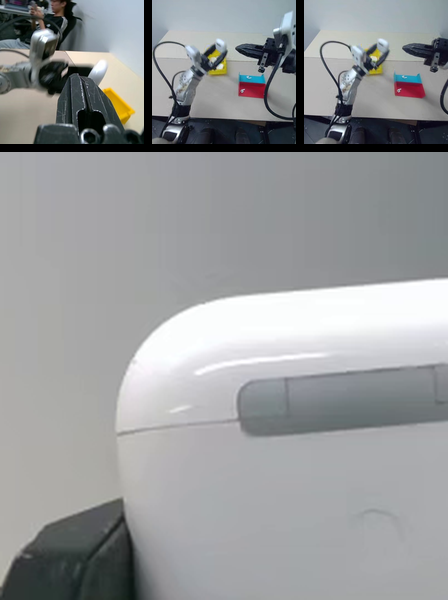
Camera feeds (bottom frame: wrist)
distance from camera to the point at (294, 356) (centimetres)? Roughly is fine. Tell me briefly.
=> The range from the camera to the point at (294, 356) is 9 cm.
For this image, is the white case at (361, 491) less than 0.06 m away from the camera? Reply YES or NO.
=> NO
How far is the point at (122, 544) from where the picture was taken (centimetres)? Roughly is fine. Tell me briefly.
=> From where the picture was taken, the point at (122, 544) is about 9 cm away.
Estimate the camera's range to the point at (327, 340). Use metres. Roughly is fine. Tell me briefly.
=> From the lens, the point at (327, 340) is about 0.09 m away.
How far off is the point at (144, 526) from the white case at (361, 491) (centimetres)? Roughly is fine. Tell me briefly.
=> Straight-line distance, the white case at (361, 491) to the point at (144, 526): 2 cm.
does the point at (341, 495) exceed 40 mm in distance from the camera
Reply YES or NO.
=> YES
